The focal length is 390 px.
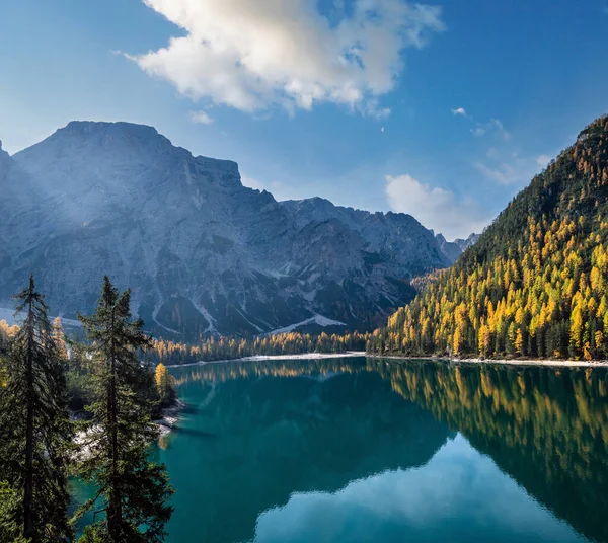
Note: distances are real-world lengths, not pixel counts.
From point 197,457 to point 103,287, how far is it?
5230cm

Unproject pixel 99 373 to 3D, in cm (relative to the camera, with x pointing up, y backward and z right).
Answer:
(-471, -1781, -944)

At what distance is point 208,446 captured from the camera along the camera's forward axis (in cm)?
6875

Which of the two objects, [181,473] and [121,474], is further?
[181,473]

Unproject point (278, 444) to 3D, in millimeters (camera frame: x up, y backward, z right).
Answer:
(-32172, -71750, -4812)

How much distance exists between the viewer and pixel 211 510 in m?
42.5

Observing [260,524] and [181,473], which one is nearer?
[260,524]

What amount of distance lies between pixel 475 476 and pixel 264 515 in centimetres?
2617

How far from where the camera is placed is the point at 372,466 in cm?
5597

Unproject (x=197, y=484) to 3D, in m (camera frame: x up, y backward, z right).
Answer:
(-28.06, -50.69, -14.06)

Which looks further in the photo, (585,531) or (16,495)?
(585,531)

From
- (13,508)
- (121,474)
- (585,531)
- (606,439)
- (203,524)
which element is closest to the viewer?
(13,508)

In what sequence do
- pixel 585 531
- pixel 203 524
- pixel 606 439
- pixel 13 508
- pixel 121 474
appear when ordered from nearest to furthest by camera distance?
1. pixel 13 508
2. pixel 121 474
3. pixel 585 531
4. pixel 203 524
5. pixel 606 439

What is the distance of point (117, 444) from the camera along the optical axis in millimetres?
17453

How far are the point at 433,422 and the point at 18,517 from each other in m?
73.0

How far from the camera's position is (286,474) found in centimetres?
5434

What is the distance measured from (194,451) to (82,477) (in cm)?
5331

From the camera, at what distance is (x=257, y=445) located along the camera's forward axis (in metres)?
71.2

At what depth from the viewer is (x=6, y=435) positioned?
50.0 ft

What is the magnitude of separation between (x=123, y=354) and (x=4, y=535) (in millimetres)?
7677

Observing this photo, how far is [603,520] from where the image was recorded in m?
32.6

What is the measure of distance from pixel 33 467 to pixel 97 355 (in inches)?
195

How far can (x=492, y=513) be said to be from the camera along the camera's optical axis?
121 feet
